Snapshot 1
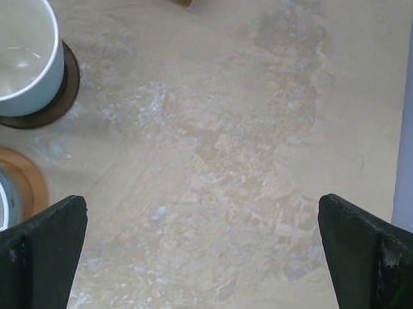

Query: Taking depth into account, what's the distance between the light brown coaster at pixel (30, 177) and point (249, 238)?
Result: 20.4 centimeters
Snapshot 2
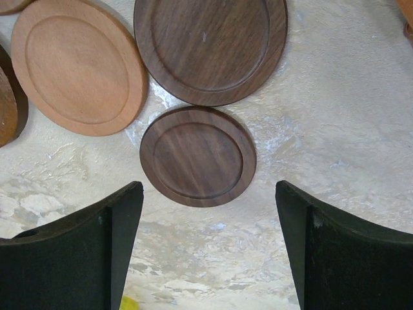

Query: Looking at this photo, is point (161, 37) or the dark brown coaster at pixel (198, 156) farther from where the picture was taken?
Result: The dark brown coaster at pixel (198, 156)
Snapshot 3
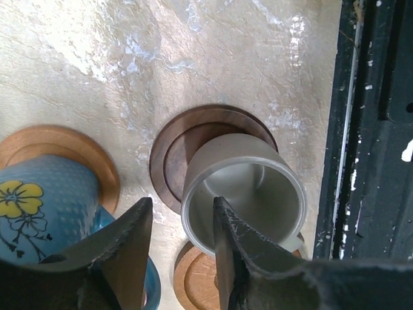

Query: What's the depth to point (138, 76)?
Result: 17.9 centimeters
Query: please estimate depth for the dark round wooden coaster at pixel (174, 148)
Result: 19.3 centimeters
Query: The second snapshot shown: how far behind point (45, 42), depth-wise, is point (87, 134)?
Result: 3.2 centimeters
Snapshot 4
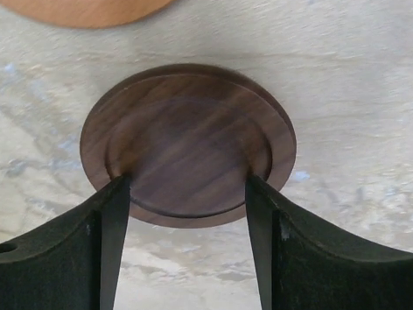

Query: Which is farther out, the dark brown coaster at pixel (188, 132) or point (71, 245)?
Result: The dark brown coaster at pixel (188, 132)
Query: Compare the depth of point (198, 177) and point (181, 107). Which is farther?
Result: Point (198, 177)
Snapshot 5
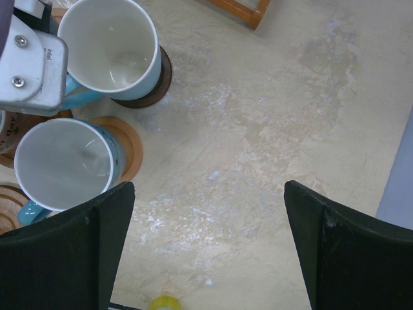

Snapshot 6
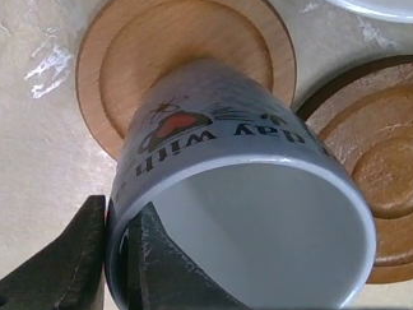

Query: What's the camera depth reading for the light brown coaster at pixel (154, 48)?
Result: 19.3 centimeters
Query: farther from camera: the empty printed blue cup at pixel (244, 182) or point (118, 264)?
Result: The empty printed blue cup at pixel (244, 182)
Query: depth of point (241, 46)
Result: 19.8 centimeters
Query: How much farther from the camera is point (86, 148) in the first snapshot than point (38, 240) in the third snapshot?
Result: 23.2 centimeters
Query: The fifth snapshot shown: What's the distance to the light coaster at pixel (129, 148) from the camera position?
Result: 32.3 centimeters
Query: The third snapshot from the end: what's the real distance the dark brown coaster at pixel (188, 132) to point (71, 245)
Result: 6.6 centimeters
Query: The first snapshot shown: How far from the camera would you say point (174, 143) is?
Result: 36.6 centimeters
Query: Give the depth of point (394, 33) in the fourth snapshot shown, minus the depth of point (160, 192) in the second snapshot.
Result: -9.9 centimeters
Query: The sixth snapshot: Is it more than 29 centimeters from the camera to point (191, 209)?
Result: No
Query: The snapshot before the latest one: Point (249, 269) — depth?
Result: 35.5 centimeters
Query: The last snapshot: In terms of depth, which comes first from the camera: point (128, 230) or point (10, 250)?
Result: Point (128, 230)
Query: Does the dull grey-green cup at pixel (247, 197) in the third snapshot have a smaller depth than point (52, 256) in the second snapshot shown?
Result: No
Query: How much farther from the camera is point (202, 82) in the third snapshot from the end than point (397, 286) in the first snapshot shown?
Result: 3.0 centimeters
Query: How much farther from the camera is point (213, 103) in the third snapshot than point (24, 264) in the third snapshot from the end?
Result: 13.2 centimeters
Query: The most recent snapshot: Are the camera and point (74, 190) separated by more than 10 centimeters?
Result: Yes
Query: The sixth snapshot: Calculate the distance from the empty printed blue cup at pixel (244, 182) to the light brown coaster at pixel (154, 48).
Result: 6.3 centimeters
